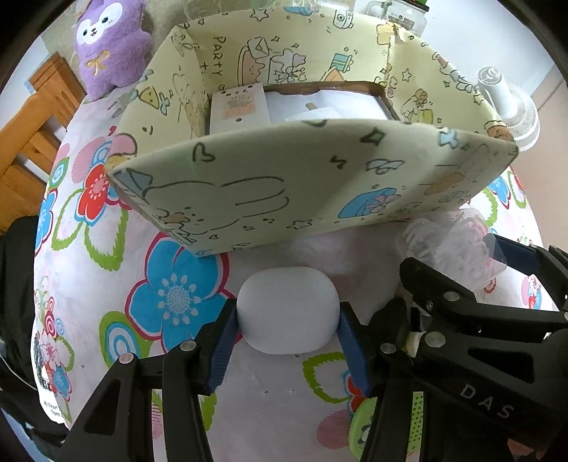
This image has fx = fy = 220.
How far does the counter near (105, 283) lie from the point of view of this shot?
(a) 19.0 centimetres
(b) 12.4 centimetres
(b)
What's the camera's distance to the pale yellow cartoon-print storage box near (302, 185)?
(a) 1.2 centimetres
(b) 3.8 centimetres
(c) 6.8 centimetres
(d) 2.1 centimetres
(c)
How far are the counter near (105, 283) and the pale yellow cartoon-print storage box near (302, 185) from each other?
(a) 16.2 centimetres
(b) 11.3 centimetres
(a)
